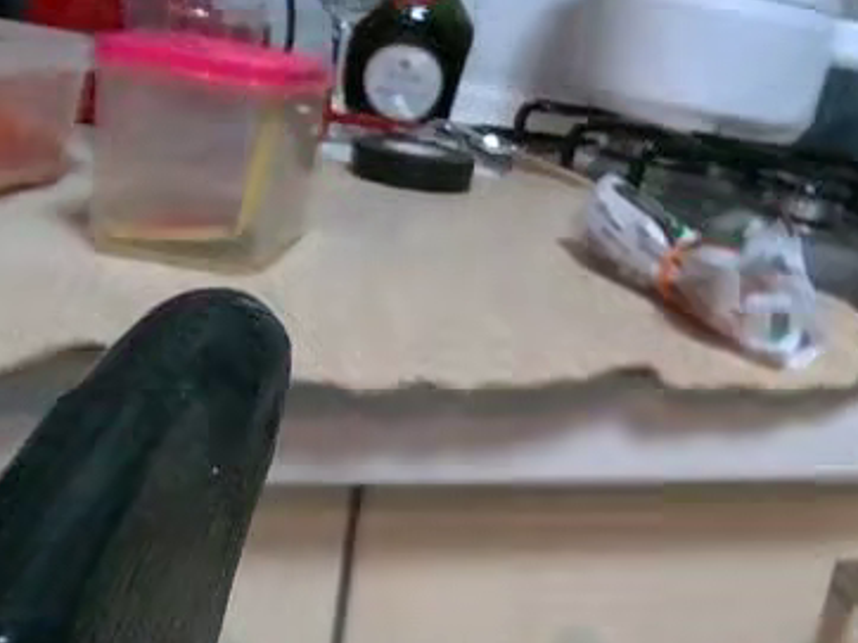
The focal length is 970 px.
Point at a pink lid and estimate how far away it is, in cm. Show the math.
Location: (197, 62)
Opposite edges: (99, 51), (327, 76)
Apparent size = √((327 - 99)² + (76 - 51)²) = 229 px
Actual size ≈ 7.4 cm
Distance from the camera = focal length · actual size / apparent size = 970 · 7.4 / 229 = 31.3 cm
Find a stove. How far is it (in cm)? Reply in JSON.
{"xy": [840, 205], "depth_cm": 55.9}
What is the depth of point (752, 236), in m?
0.317
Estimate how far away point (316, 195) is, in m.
0.457
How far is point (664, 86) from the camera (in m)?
0.663
